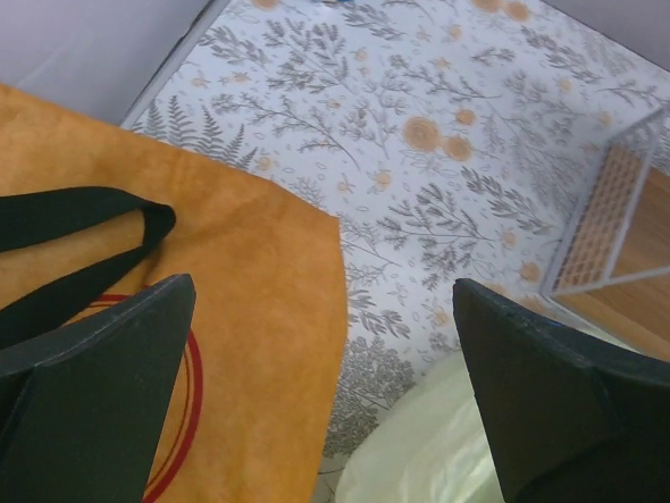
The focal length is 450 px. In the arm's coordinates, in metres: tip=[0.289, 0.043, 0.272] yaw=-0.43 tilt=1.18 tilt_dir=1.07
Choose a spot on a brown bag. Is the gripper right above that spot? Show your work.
Brown bag: at (242, 437)
Where the gripper would land: (284, 329)
Offset right in the image ~ -0.023 m
Offset up in the image ~ -0.062 m
Image right, in the arm's axes = (cos(yaw), sin(yaw)) = (cos(-0.43), sin(-0.43)) = (0.909, -0.417)
Image up, in the arm's axes = (-sin(yaw), cos(yaw)) = (0.417, 0.909)
Move = offset right * image right + offset up * image up = -0.023 * (0.909, -0.417) + (-0.062) * (0.417, 0.909) = (-0.047, -0.047) m
Target = tip + move = (0.289, 0.043) + (-0.047, -0.047) = (0.242, -0.004) m
Length of the move = sqrt((-0.047)**2 + (-0.047)**2) = 0.066 m
Lined up (within 0.02 m)? 0.066 >= 0.02, so no
